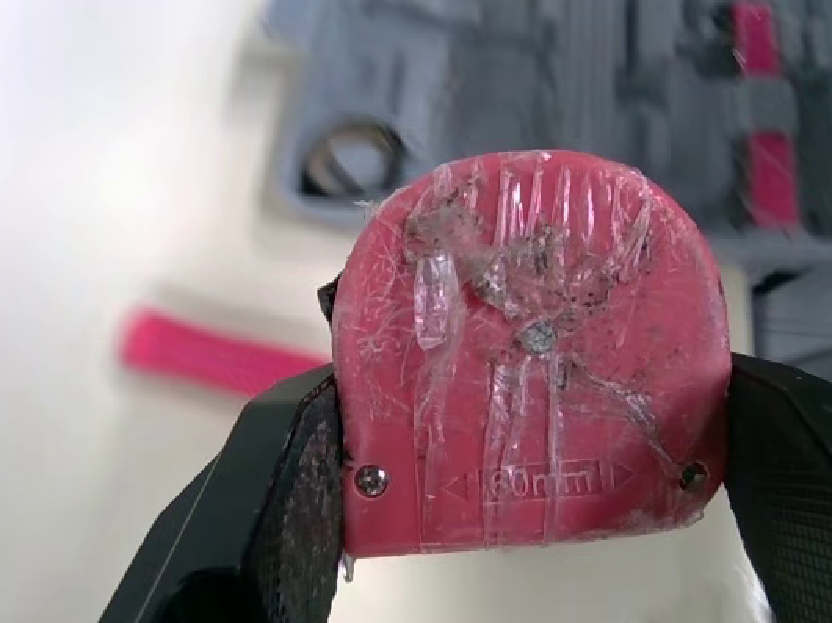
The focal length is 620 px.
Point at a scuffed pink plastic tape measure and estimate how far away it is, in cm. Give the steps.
Pixel: (535, 357)
Opposite edges: (336, 360), (727, 338)
Span in the image = sqrt((727 - 336)^2 + (360 - 338)^2) = 392 px
Real span: about 5.8 cm
Distance = focal length * real span / span in the image = 620 * 5.8 / 392 = 9.2 cm
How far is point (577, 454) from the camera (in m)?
0.09
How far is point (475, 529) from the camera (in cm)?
9.0
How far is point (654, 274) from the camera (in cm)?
9.1
